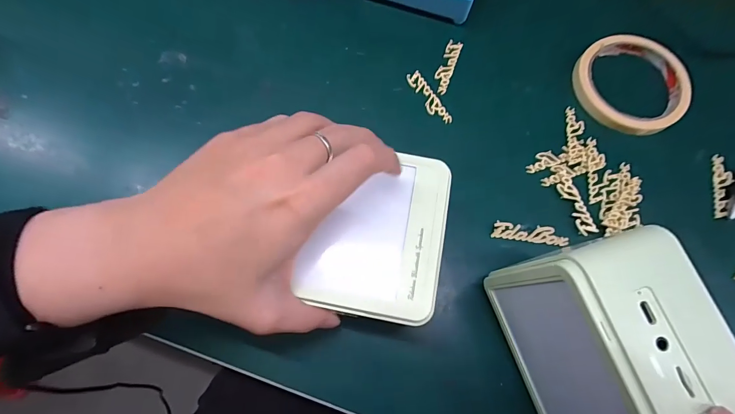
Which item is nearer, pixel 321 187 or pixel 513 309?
pixel 321 187

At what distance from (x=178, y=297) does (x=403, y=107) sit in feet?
0.721

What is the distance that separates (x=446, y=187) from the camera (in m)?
0.222

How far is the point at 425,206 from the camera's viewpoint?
0.218 m

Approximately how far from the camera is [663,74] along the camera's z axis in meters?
0.318

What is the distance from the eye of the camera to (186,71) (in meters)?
0.304

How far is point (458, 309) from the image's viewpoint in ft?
0.819

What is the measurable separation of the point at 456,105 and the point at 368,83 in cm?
7.7

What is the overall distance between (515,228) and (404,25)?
0.208 metres

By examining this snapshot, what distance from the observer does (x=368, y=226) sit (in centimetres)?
21.7

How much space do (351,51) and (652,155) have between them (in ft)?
0.884

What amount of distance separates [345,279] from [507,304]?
0.110 meters

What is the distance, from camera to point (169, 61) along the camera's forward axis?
306mm

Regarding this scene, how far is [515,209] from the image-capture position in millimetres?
277

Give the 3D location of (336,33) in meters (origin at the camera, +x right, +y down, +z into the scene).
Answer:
(-0.028, -0.158, 0.323)

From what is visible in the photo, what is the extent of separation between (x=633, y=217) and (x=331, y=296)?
0.796 feet

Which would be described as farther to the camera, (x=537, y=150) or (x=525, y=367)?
(x=537, y=150)

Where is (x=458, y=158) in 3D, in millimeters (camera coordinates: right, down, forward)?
(74, -39, 288)

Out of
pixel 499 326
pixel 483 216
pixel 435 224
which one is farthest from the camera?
pixel 483 216

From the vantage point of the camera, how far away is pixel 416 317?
198 millimetres

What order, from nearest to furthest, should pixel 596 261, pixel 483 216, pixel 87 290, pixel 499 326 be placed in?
pixel 87 290 < pixel 596 261 < pixel 499 326 < pixel 483 216

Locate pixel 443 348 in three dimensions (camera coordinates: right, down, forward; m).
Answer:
(0.053, 0.098, 0.247)

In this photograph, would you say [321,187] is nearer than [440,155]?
Yes
